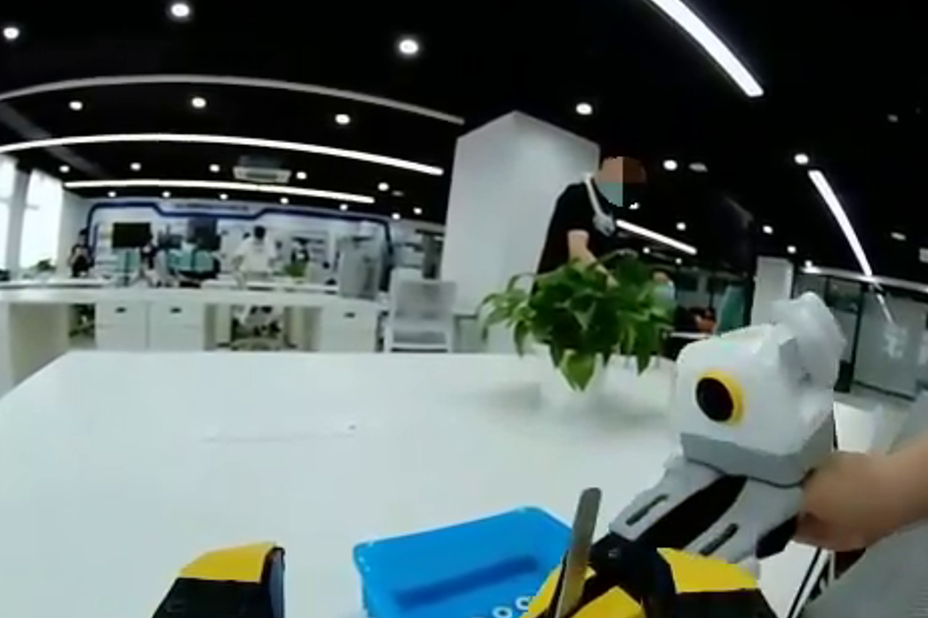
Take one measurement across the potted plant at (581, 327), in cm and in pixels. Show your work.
Actual span ≈ 21.4 cm
Endpoints: (567, 266), (593, 377)
Span in pixels = √((593 - 567)² + (377 - 266)²) = 114 px
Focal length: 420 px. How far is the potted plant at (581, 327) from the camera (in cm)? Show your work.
Depth = focal length × actual span / span in pixels = 420 × 21.4 / 114 = 78.8 cm
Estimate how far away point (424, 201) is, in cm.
514.4
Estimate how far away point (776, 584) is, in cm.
28.5
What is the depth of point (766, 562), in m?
0.325
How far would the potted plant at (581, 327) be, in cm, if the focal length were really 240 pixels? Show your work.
Depth = focal length × actual span / span in pixels = 240 × 21.4 / 114 = 45.1 cm
